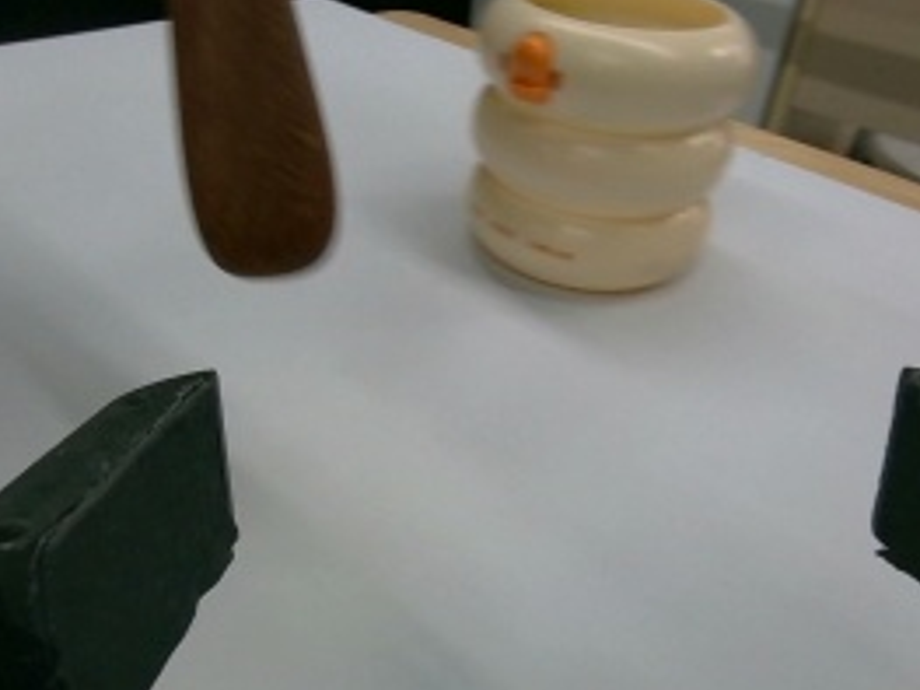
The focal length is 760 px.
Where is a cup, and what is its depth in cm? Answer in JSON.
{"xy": [617, 54], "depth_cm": 24.5}
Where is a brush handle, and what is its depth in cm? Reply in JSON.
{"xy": [260, 180], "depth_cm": 15.0}
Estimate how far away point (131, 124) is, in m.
0.40
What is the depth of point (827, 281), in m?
0.33
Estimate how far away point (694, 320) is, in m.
0.29
